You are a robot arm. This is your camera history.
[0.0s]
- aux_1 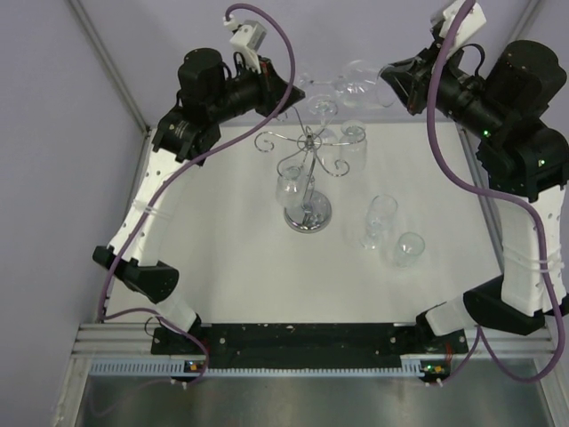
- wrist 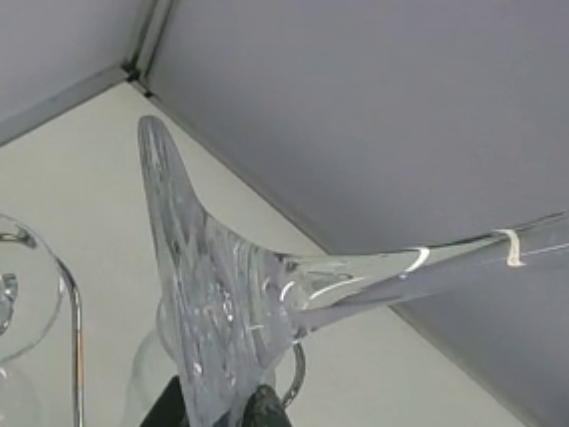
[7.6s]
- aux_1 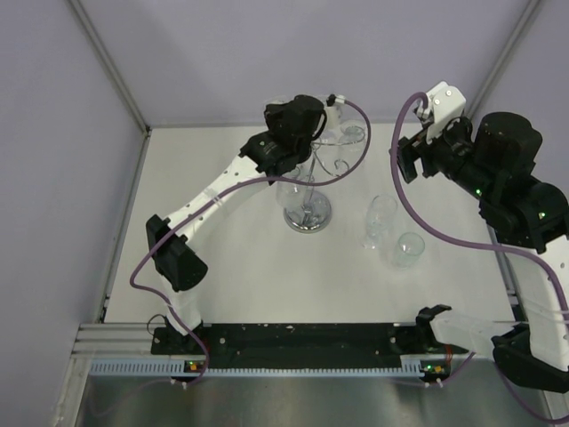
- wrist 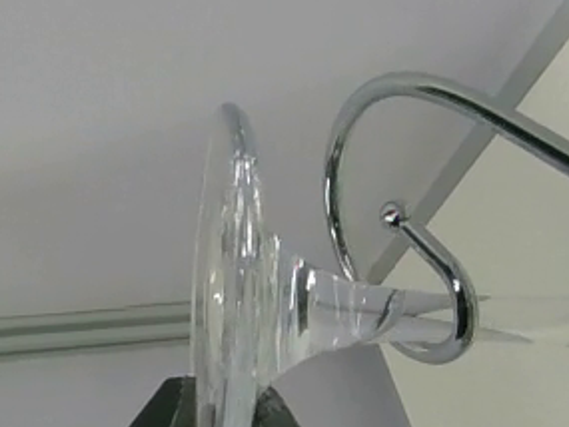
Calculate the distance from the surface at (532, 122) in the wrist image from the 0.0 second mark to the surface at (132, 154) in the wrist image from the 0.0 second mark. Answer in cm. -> 40.1
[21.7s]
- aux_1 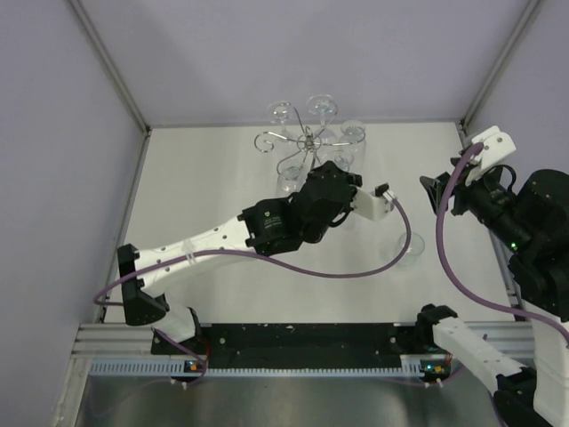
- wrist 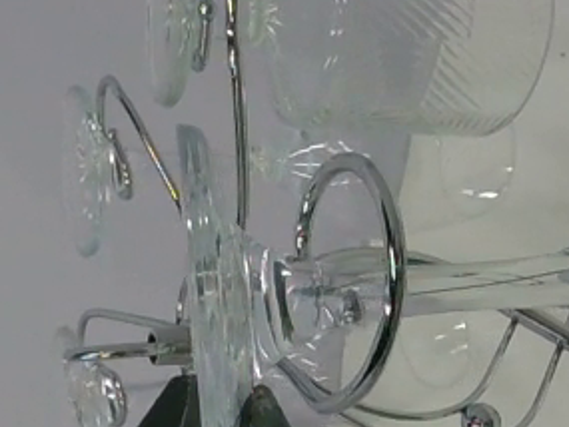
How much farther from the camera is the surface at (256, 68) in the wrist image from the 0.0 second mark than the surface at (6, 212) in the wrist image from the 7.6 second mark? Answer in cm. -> 31.0
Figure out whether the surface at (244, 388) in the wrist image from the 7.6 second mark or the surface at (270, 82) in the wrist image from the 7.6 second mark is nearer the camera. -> surface at (244, 388) in the wrist image from the 7.6 second mark
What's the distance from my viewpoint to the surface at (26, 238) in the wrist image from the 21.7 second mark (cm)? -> 62.3
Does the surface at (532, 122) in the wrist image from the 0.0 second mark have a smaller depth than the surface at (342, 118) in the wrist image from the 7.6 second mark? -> No.
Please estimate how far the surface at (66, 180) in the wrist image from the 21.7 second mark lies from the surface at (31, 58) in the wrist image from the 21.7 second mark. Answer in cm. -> 9.8
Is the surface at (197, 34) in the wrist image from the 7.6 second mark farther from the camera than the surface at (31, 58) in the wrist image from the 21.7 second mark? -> No.
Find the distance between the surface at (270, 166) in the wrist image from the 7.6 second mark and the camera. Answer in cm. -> 62.9
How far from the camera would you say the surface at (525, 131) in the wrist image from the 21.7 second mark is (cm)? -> 57.4
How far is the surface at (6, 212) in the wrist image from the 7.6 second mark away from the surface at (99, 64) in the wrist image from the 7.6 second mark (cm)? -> 15.5
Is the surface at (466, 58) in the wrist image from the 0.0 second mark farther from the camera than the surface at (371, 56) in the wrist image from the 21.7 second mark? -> Yes.
